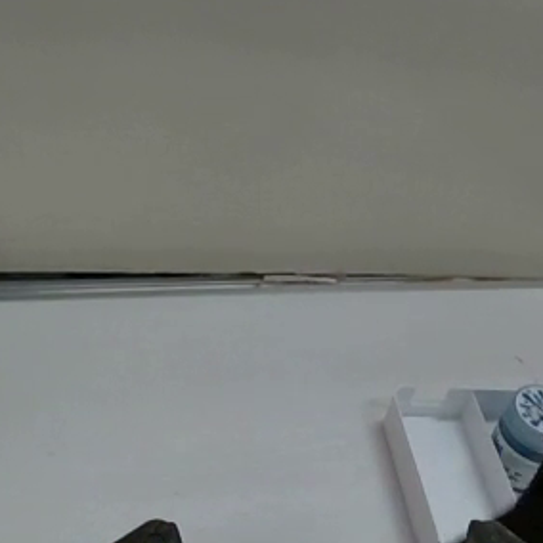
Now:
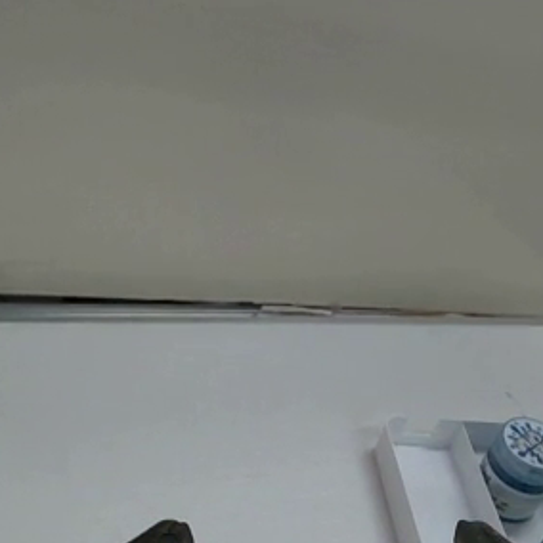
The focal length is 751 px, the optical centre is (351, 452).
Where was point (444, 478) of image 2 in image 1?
[455, 449]
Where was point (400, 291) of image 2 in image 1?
[407, 256]
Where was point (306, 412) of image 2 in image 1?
[313, 384]
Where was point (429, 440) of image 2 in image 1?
[439, 410]
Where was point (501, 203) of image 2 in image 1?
[510, 161]
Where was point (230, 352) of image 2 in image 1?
[233, 325]
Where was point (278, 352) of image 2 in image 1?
[282, 324]
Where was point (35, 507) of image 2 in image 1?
[38, 491]
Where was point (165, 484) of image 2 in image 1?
[169, 463]
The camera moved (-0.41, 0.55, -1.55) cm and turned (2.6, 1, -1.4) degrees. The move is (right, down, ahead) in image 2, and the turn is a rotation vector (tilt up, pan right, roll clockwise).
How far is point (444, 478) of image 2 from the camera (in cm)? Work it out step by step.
Same point in image 1: (455, 449)
Lens distortion: small
Without the rotation = (455, 449) rotated by (-2.6, -1, 1.4) degrees = (441, 485)
Disparity in y = 485 − 478 = 7 px, too small to triangulate
Estimated depth ≈ 68.0 cm
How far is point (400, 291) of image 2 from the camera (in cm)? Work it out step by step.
Same point in image 1: (407, 256)
Lens distortion: small
Without the rotation = (407, 256) rotated by (-2.6, -1, 1.4) degrees = (398, 293)
Disparity in x = 398 − 400 = -2 px, too small to triangulate
Estimated depth ≈ 85.8 cm
